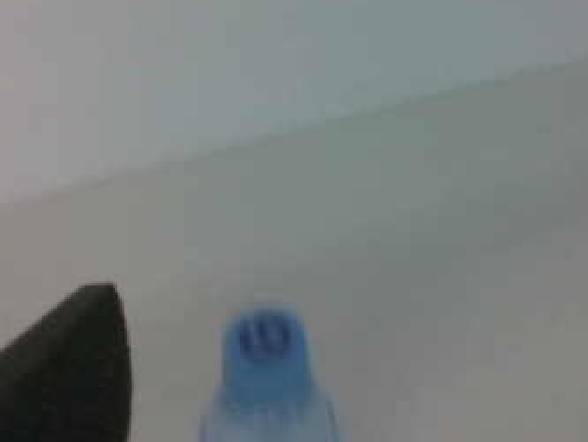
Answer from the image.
will need to grip the blue cap, how wide is it Approx. 3.1 centimeters
How far is it from the bottle located at (269, 409) over to the blue cap located at (265, 336)? Approx. 2.6 centimeters
How far does the camera sit from the bottle? Approx. 29.4 centimeters
